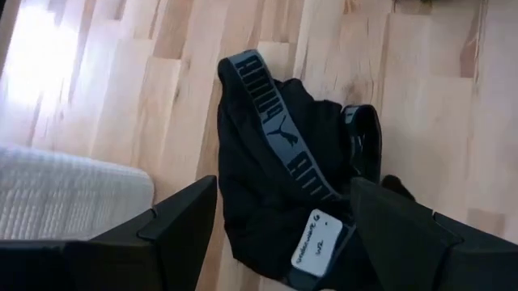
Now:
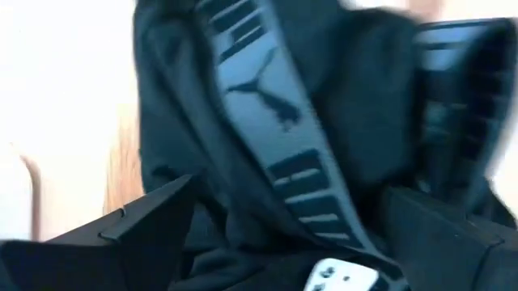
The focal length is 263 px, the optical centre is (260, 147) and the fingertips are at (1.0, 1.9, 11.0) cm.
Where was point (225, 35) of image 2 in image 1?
[265, 112]
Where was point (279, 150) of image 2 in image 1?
[290, 155]
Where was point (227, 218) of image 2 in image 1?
[265, 197]
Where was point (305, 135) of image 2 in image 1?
[300, 146]
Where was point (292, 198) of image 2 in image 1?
[298, 177]
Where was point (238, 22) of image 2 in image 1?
[270, 107]
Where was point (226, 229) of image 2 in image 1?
[263, 201]
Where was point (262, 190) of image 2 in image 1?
[284, 176]
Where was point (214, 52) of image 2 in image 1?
[260, 119]
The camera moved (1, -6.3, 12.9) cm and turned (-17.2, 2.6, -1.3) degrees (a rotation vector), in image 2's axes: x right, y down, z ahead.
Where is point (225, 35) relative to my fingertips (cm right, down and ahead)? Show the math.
Match in image 1: (265, 112)
Lens distortion: small
Corrected for the turn = (265, 112) rotated by (17.2, -2.6, 1.3) degrees = (255, 26)
Shift in x = 255 − 225 = 30 px
Pixels from centre = 255 − 260 = -5 px
Depth = (focal length × move right − pixels from centre × move ahead) ÷ shift = (263 × 1 − (-5) × 12.9) ÷ 30 = (263 − (-64.5)) ÷ 30 = 327.5 ÷ 30 = 10.9 cm
Right of the camera = (x − centre x) × depth ÷ focal length = (225 − 260) × 10.9 ÷ 263 = -1.5 cm
Down from the camera = (y − centre y) × depth ÷ focal length = (35 − 147) × 10.9 ÷ 263 = -4.6 cm
From the fingertips = (right, down, depth) − fingertips = (-1.5, -4.6, 10.9) − (1.0, 1.9, 11.0) = (-2.5, -6.5, -0.1) cm
Is that point where the fingertips would close? no
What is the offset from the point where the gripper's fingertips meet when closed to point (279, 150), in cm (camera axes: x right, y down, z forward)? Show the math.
Match in image 1: (290, 155)
Lens distortion: small
Corrected for the turn = (290, 155) rotated by (17.2, -2.6, 1.3) degrees = (279, 75)
Shift in y = 75 − 150 = -75 px
Pixels from centre = 75 − 147 = -72 px
Depth = (focal length × move down − pixels from centre × move ahead) ÷ shift = (263 × (-6.3) − (-72) × 12.9) ÷ (-75) = (-1656.9 − (-928.8)) ÷ (-75) = -728.1 ÷ (-75) = 9.7 cm
Right of the camera = (x − centre x) × depth ÷ focal length = (279 − 260) × 9.7 ÷ 263 = 0.7 cm
Down from the camera = (y − centre y) × depth ÷ focal length = (150 − 147) × 9.7 ÷ 263 = 0.1 cm
From the fingertips = (right, down, depth) − fingertips = (0.7, 0.1, 9.7) − (1.0, 1.9, 11.0) = (-0.3, -1.8, -1.3) cm
Is that point where the fingertips would close? no
